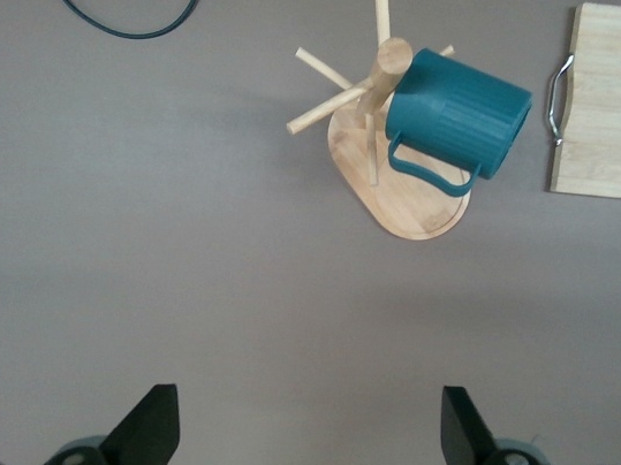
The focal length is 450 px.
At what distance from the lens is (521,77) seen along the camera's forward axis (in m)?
0.576

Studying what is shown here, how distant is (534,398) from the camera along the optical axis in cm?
61.7

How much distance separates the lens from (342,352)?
0.620 meters

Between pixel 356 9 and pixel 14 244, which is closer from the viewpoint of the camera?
pixel 356 9

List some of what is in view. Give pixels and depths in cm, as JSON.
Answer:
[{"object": "cup", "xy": [457, 111], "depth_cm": 34.3}]

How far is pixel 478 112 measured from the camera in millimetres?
339

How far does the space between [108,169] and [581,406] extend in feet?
2.428

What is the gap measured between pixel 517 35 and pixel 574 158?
17.8 cm

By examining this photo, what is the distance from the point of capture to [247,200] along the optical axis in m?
0.605

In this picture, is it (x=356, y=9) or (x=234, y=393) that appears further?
(x=234, y=393)

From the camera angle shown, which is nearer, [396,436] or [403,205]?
[403,205]

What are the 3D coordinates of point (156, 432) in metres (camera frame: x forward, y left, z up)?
(0.136, 0.047, -0.060)

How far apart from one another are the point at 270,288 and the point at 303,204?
0.124m

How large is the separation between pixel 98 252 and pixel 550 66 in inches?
25.68

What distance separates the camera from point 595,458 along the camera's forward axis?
2.040 ft

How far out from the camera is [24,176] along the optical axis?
2.006 feet

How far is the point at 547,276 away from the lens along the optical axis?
600 mm

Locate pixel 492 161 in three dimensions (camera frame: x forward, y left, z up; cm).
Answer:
(34.9, -14.5, 5.7)
